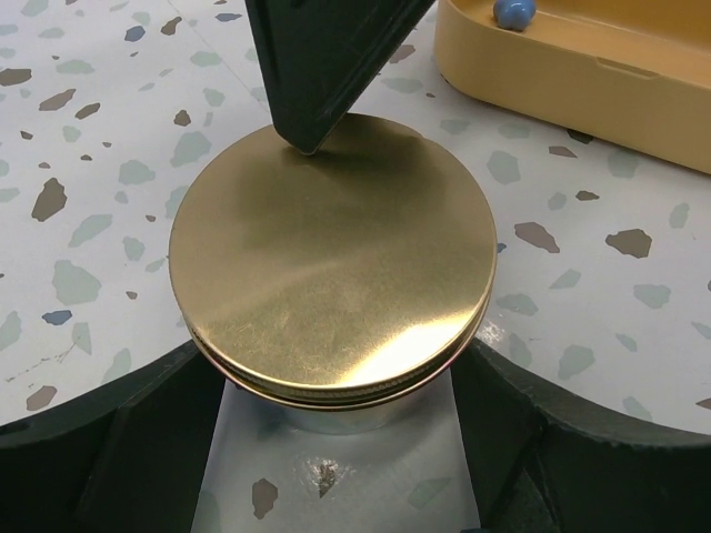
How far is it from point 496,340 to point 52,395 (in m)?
0.163

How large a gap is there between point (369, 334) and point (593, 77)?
16.6 centimetres

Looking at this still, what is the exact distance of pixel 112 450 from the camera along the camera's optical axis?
3.02 inches

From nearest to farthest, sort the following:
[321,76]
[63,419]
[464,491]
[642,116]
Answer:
[63,419], [321,76], [464,491], [642,116]

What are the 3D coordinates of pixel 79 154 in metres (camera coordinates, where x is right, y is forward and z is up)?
(-0.140, 0.211, 0.057)

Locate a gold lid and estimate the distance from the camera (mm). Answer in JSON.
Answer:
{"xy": [333, 267], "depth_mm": 102}

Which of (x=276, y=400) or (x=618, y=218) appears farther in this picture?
(x=618, y=218)

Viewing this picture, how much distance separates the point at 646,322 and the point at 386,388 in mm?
128

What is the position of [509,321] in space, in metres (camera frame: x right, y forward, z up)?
(0.057, 0.168, -0.020)

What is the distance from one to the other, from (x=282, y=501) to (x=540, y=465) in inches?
3.61

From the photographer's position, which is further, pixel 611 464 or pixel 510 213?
pixel 510 213

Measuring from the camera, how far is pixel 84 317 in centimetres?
16.9

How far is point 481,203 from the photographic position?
112 millimetres

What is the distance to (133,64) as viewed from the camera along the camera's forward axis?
246 millimetres

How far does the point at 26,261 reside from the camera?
0.181 meters

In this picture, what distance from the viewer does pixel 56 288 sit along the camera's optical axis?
0.574ft

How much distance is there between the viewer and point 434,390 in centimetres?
15.4

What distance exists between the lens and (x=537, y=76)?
19.7 centimetres
